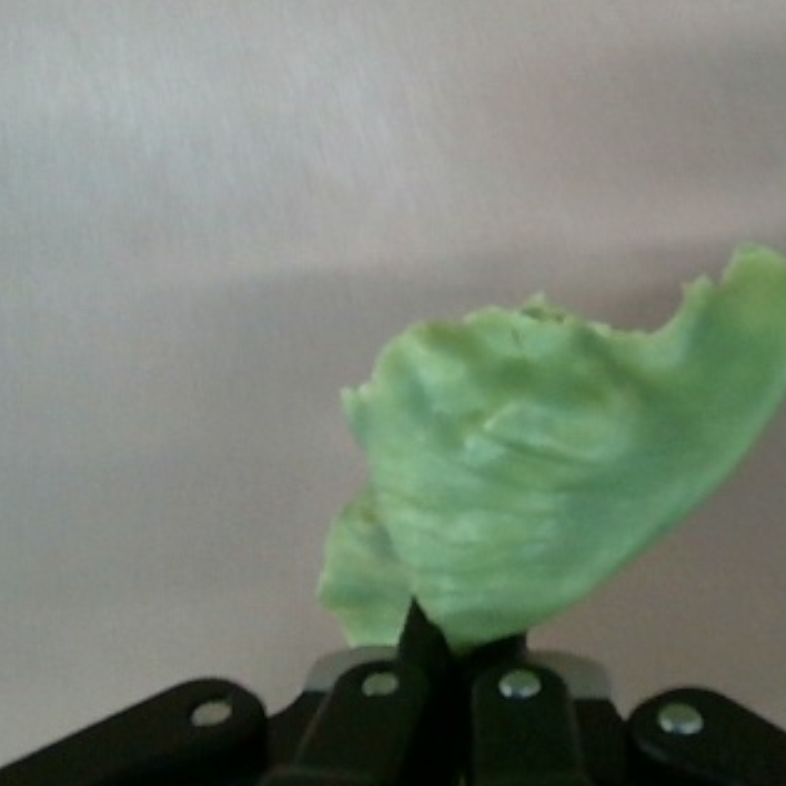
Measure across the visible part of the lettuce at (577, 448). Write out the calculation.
Real span: about 4.0 cm
Endpoints: (543, 299), (607, 576)
Apparent span = sqrt((607 - 543)^2 + (576 - 299)^2) = 284 px
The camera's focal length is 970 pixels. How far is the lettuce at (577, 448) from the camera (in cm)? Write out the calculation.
Distance = focal length * real span / apparent span = 970 * 4.0 / 284 = 13.7 cm
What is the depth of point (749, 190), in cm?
21.1
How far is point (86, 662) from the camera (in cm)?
23.8
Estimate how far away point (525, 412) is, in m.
0.129
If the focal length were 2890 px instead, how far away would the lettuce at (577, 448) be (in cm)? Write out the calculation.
Distance = focal length * real span / apparent span = 2890 * 4.0 / 284 = 40.7 cm
